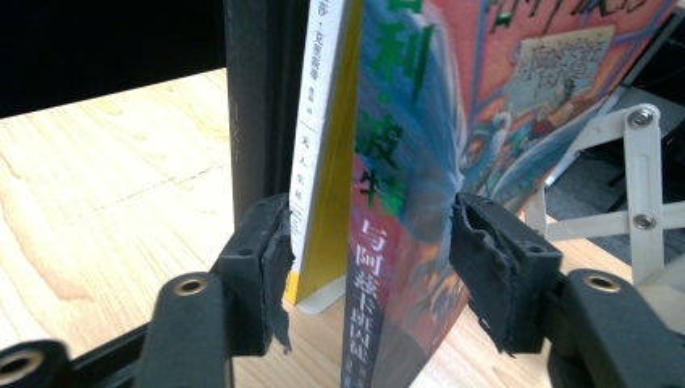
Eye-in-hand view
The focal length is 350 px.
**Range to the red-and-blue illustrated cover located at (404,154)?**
From the lens, the red-and-blue illustrated cover located at (404,154) is about 79 mm away.

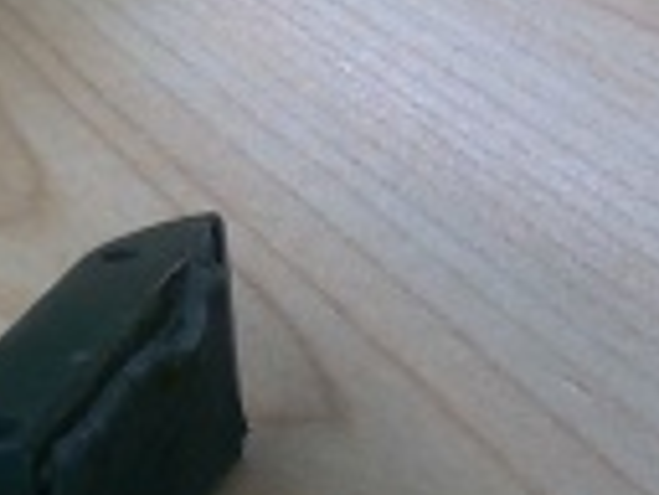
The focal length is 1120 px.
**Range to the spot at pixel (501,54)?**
From the lens, the spot at pixel (501,54) is about 125 mm away.

